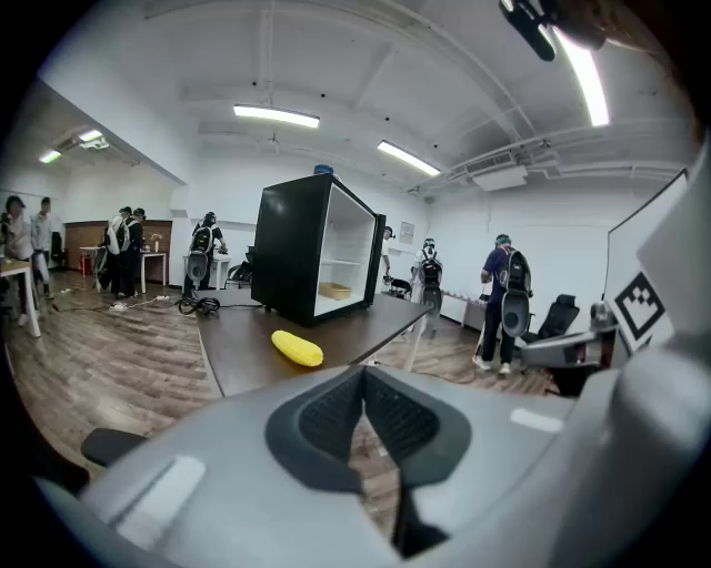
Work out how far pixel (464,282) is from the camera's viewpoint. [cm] 360.5 centimeters or so.
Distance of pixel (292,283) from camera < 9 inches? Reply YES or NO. NO
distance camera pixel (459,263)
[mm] 3773 millimeters, roughly.
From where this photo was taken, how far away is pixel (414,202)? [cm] 449.1 centimeters.
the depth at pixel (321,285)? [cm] Its depth is about 77.9 centimeters.
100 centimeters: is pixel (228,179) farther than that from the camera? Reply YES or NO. YES
